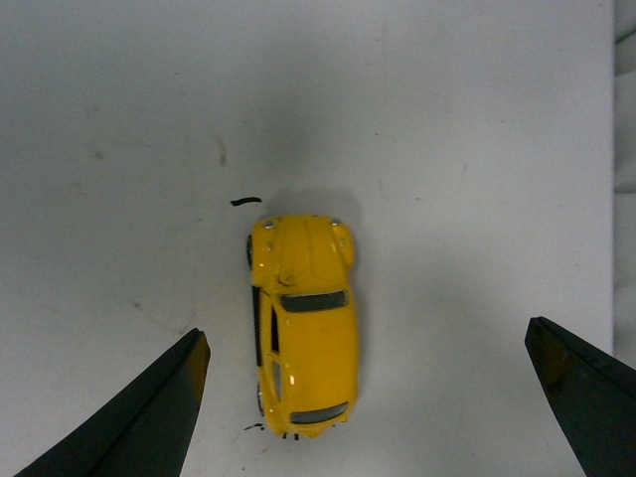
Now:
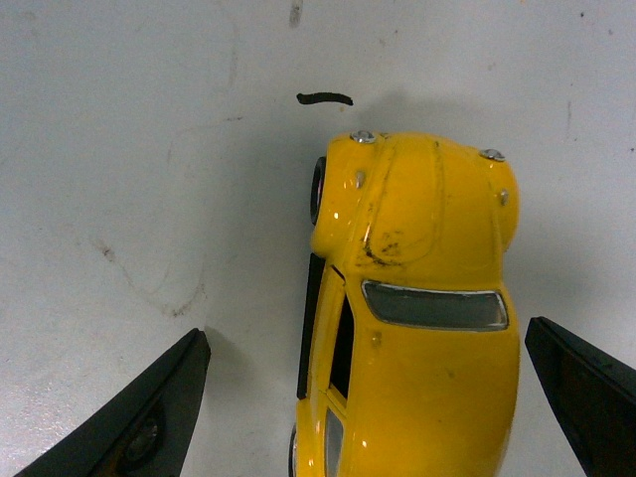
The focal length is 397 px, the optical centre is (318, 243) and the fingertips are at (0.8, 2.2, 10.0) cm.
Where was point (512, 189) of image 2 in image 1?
[347, 237]
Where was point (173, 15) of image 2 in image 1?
[156, 170]
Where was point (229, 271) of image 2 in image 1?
[207, 304]
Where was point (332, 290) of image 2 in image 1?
[265, 303]
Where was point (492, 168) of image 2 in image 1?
[335, 229]
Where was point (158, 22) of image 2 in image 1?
[148, 175]
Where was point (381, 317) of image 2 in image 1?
[289, 311]
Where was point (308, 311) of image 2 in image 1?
[255, 316]
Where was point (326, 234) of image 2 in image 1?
[258, 274]
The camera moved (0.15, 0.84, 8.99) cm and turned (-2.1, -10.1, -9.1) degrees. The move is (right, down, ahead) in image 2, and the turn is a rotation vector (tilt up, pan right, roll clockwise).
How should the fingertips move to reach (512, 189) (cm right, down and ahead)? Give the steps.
In image 1: (347, 237)
Lens distortion: small
With the camera's turn undone = (347, 237) rotated by (2.1, 10.1, 9.1) degrees = (421, 233)
Parallax in x = 421 - 512 = -91 px
Pixels from centre = 421 - 318 = 103 px
Depth = (focal length * move right - pixels from centre * move ahead) / parallax = (397 * 0.15 - 103 * 8.99) / (-91) = (59.55 - 925.97) / (-91) = -866.42 / (-91) = 9.5 cm
Right of the camera = (x - centre x) * depth / focal length = (512 - 318) * 9.5 / 397 = 4.6 cm
Down from the camera = (y - centre y) * depth / focal length = (189 - 243) * 9.5 / 397 = -1.3 cm
From the fingertips = (right, down, depth) - fingertips = (4.6, -1.3, 9.5) - (0.8, 2.2, 10.0) = (3.8, -3.5, -0.5) cm
Between the fingers? no
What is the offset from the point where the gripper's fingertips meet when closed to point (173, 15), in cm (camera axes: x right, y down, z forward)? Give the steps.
In image 1: (156, 170)
Lens distortion: small
With the camera's turn undone = (156, 170) rotated by (2.1, 10.1, 9.1) degrees = (245, 141)
Parallax in y = 141 - 15 = 126 px
Pixels from centre = 141 - 243 = -102 px
Depth = (focal length * move down - pixels from centre * move ahead) / parallax = (397 * 0.84 - (-102) * 8.99) / 126 = (333.48 - (-916.98)) / 126 = 1250.46 / 126 = 9.9 cm
Right of the camera = (x - centre x) * depth / focal length = (173 - 318) * 9.9 / 397 = -3.6 cm
Down from the camera = (y - centre y) * depth / focal length = (15 - 243) * 9.9 / 397 = -5.7 cm
From the fingertips = (right, down, depth) - fingertips = (-3.6, -5.7, 9.9) - (0.8, 2.2, 10.0) = (-4.4, -7.9, -0.1) cm
Between the fingers? no
